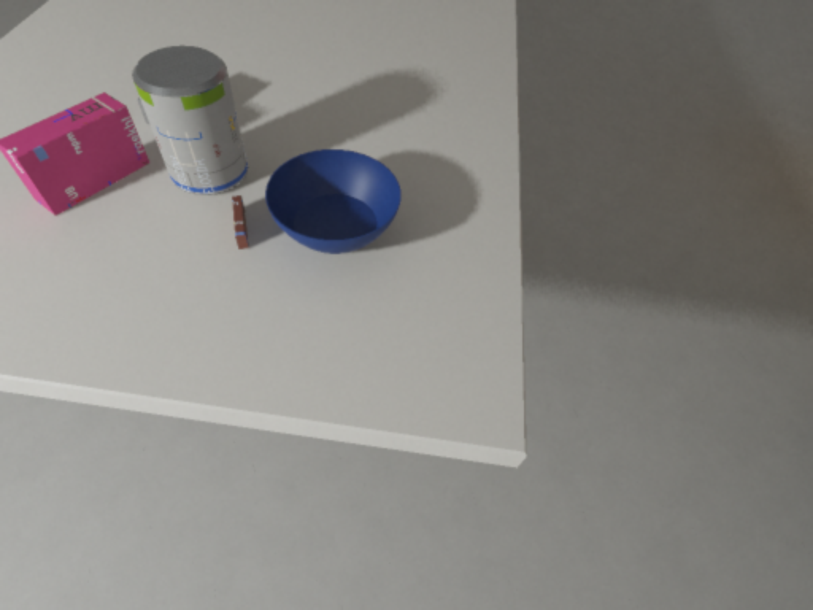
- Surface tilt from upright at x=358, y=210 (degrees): 89°
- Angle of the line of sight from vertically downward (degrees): 36°
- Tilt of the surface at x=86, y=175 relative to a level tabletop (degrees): 90°
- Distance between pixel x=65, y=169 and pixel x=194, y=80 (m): 0.145 meters
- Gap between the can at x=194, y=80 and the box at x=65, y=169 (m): 0.025 meters
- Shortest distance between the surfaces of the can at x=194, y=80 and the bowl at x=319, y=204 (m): 0.050 meters
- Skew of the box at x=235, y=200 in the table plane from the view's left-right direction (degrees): 76°
